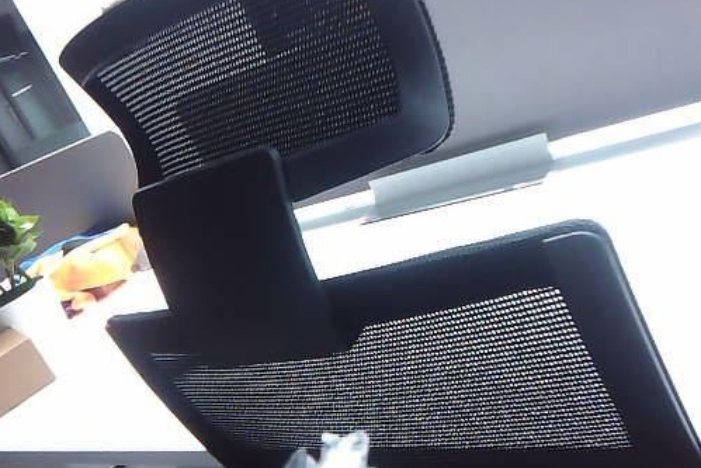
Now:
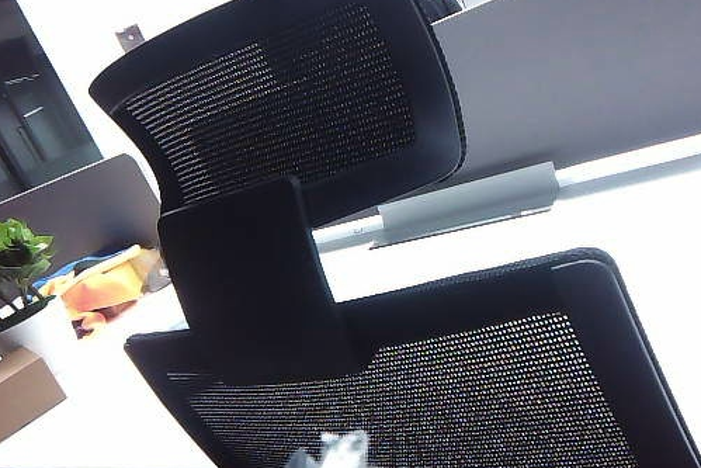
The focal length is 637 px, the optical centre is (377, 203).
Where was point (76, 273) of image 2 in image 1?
[65, 252]
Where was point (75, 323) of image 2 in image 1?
[64, 304]
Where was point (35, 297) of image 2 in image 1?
[23, 277]
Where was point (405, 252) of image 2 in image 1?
[395, 227]
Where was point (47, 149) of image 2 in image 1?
[36, 128]
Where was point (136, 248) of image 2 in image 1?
[126, 226]
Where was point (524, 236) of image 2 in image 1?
[515, 210]
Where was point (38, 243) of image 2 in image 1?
[23, 223]
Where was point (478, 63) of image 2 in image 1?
[469, 33]
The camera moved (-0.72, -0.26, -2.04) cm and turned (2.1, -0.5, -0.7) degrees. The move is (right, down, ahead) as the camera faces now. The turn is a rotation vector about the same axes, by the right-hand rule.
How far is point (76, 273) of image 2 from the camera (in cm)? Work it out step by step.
Same point in image 1: (65, 252)
Lens distortion: small
With the camera's turn undone = (65, 252) rotated by (-2.1, 0.5, 0.7) degrees = (70, 272)
Parallax in x = 70 − 76 = -6 px, too small to triangulate
Estimated depth ≈ 179.4 cm
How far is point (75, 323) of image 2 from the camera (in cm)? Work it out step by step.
Same point in image 1: (64, 304)
Lens distortion: small
With the camera's turn undone = (64, 304) rotated by (-2.1, 0.5, 0.7) degrees = (68, 324)
Parallax in x = 68 − 75 = -7 px, too small to triangulate
Estimated depth ≈ 175.6 cm
